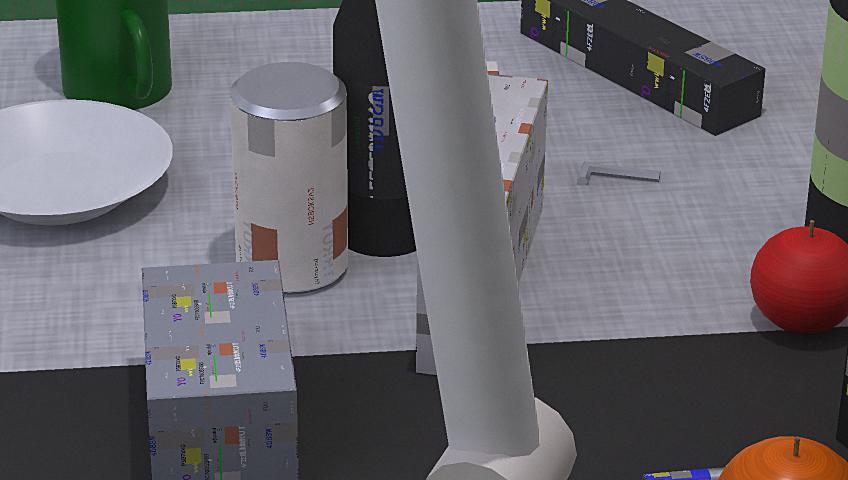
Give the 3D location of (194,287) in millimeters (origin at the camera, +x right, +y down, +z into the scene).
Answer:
(-123, 25, 1264)

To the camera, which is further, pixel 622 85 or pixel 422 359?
pixel 622 85

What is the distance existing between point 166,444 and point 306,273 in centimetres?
20.0

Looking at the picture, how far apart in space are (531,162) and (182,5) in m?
1.751

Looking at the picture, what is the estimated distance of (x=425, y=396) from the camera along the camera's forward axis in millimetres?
1289

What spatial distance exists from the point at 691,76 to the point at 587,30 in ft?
0.324

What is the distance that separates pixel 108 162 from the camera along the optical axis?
149.5 cm

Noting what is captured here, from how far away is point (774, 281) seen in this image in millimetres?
1316

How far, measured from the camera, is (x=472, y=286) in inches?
38.39

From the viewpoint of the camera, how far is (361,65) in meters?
1.346

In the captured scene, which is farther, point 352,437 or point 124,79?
point 124,79

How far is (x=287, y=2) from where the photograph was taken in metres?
3.082

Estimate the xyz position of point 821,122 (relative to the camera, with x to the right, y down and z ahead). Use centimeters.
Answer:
(23.4, -6.9, 138.7)

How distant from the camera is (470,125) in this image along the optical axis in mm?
944

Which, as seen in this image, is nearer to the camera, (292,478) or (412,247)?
(292,478)

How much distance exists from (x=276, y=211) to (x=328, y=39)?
1.109 feet

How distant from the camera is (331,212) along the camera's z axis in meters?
1.353
